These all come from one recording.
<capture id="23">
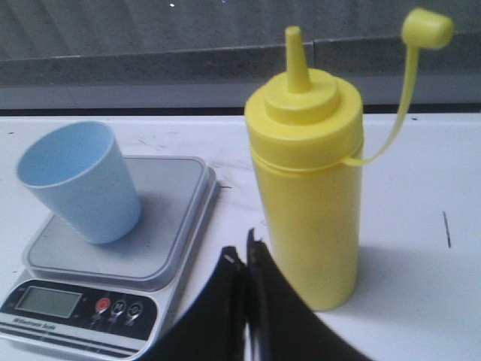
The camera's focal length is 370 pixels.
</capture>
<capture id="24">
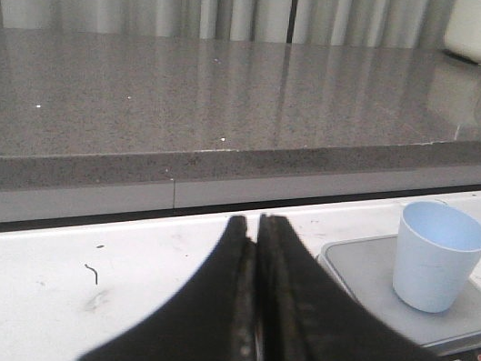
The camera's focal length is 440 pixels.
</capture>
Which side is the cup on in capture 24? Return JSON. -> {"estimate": "right"}
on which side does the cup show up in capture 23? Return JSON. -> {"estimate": "left"}
